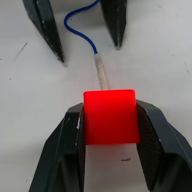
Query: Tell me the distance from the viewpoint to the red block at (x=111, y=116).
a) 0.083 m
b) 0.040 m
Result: a) 0.083 m
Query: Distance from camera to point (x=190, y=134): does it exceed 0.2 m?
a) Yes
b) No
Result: b) No
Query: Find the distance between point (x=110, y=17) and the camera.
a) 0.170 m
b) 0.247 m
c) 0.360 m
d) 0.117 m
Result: d) 0.117 m
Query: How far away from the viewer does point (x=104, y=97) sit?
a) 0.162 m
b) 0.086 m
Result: b) 0.086 m
